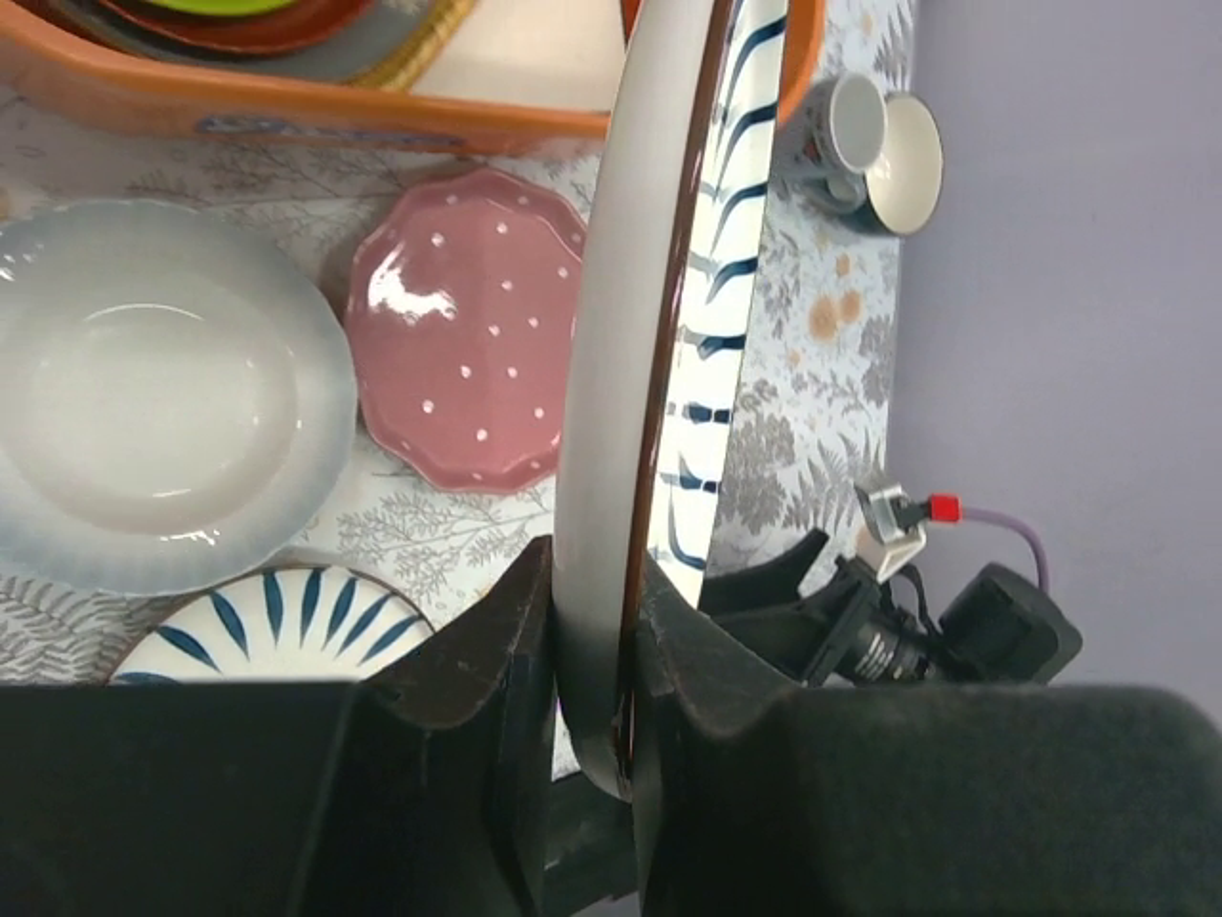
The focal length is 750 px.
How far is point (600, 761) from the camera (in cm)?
11.4
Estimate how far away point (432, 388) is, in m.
0.451
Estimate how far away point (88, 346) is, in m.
0.345
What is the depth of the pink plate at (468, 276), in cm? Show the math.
True size: about 18.9 cm
Edges: (439, 486), (477, 171)
Apparent size = sqrt((477 - 439)^2 + (486 - 171)^2) = 317 px
Depth = focal length * true size / apparent size = 750 * 18.9 / 317 = 44.7 cm
